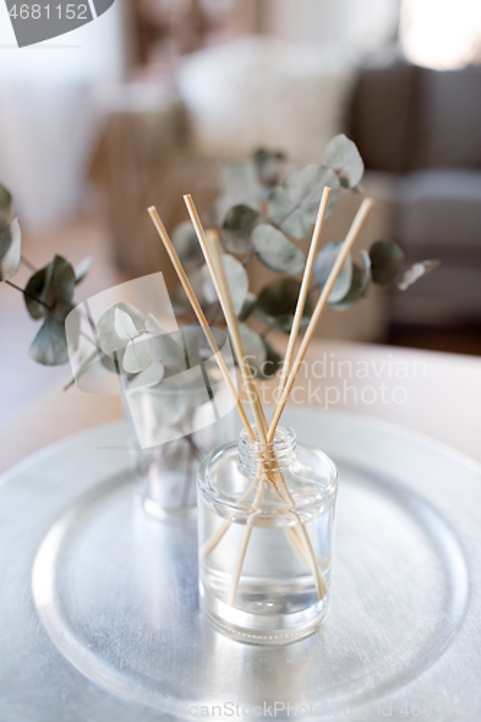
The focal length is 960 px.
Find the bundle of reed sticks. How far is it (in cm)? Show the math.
Location: (244, 367)
Endpoints: (189, 197), (233, 604)
Apparent size = √((233 − 189)² + (604 − 197)²) = 409 px
Real size ≈ 19.4 cm
Distance from the camera = focal length × real size / apparent size = 960 × 19.4 / 409 = 45.5 cm
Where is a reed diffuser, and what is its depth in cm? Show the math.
Location: (266, 477)
Endpoints: (266, 641), (327, 186)
Apparent size = √((327 − 266)² + (641 − 186)²) = 459 px
Real size ≈ 22.2 cm
Distance from the camera = focal length × real size / apparent size = 960 × 22.2 / 459 = 46.4 cm
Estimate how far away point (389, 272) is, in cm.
53.8
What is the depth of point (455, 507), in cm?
55.3
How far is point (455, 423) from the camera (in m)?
0.672
